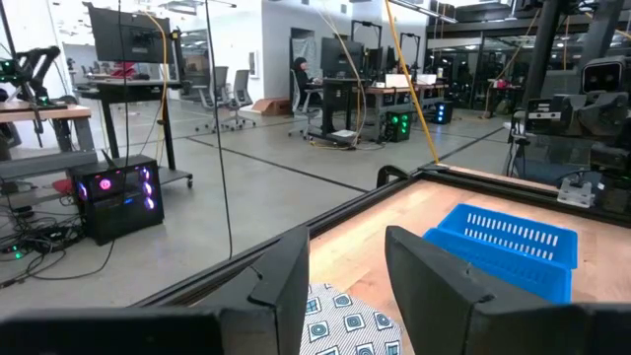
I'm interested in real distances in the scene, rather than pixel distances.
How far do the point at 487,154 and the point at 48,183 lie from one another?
15.234 feet

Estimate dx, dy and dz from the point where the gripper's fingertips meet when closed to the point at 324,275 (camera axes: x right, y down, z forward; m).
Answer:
(-0.001, 0.106, 0.311)

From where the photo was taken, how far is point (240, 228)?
91.98 inches

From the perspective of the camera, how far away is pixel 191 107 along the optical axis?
5439 mm

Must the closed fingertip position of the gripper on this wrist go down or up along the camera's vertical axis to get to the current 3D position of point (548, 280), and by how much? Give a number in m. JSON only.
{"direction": "down", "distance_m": 0.091}

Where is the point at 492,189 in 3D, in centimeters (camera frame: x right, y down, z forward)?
(38.3, 2.0, 69.7)

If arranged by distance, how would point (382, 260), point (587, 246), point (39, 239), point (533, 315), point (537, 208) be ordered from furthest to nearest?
point (39, 239) → point (537, 208) → point (587, 246) → point (382, 260) → point (533, 315)

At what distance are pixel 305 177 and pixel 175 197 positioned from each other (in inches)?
50.38

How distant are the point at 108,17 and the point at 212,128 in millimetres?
3299

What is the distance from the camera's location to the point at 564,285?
314 millimetres

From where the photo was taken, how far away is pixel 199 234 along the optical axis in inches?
90.16

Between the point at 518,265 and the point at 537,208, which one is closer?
the point at 518,265

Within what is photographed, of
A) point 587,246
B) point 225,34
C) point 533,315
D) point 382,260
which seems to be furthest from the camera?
point 225,34

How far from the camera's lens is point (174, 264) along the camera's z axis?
1938 millimetres

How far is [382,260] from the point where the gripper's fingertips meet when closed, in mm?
367

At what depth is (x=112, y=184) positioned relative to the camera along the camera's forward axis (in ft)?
7.401

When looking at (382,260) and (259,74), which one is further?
(259,74)

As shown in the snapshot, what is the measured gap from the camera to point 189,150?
4307 millimetres

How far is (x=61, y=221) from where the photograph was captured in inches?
97.81

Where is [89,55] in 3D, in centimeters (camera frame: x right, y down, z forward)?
(-281.8, -153.9, 388.4)

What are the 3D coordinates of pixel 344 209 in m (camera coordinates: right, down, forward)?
(0.048, 0.052, 0.581)

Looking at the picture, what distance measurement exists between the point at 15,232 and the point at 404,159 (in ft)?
12.437

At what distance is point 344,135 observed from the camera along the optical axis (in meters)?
4.543

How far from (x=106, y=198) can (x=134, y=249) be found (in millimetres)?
465

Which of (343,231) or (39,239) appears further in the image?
(39,239)

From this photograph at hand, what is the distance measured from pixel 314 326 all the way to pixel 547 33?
1141mm

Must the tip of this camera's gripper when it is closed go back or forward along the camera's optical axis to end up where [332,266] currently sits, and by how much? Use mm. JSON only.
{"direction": "forward", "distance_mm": 328}
